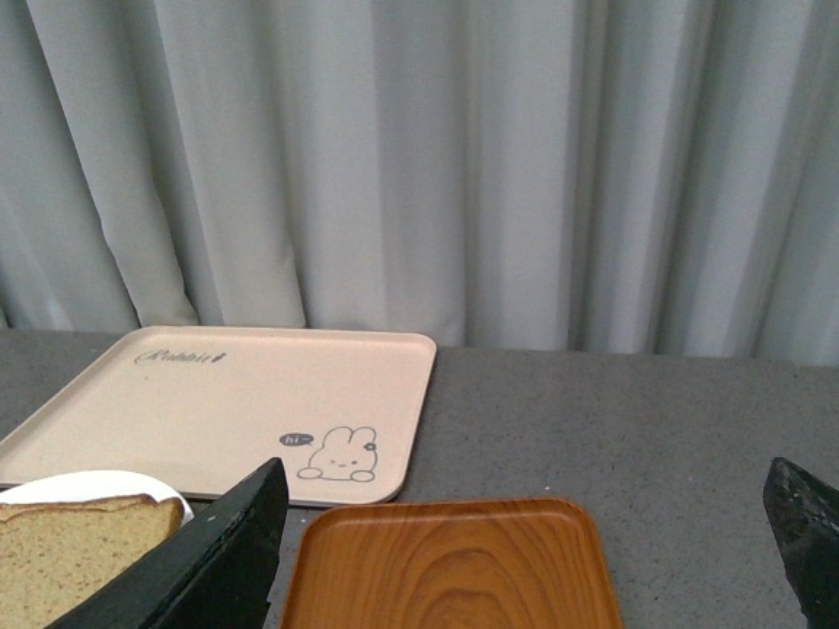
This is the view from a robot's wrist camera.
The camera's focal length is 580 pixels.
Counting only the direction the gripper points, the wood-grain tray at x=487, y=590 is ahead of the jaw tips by 18.4 centimeters.
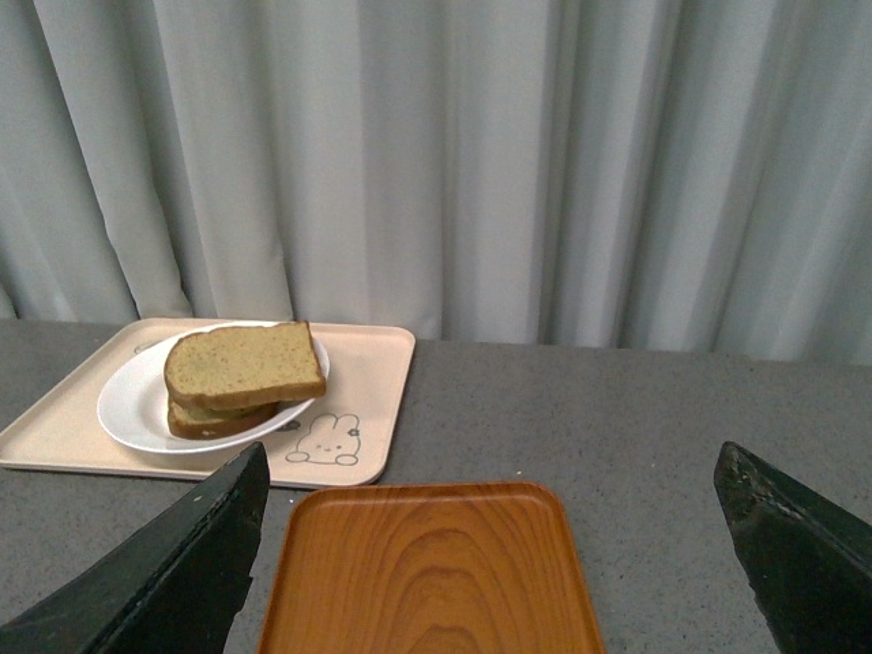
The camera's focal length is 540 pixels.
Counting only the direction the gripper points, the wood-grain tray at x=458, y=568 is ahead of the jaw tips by 18.2 centimeters.
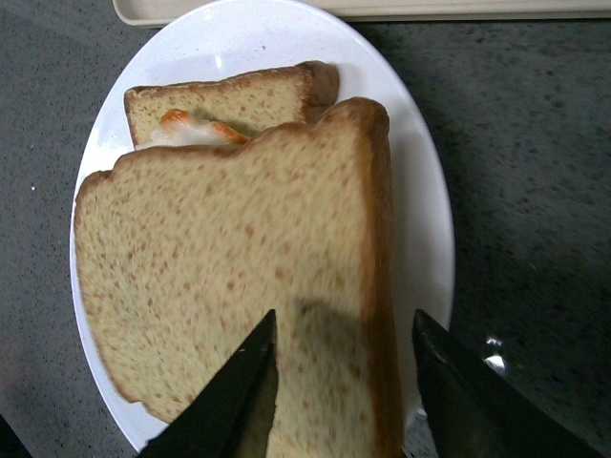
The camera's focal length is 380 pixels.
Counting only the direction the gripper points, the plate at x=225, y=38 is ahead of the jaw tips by 10.9 centimeters.
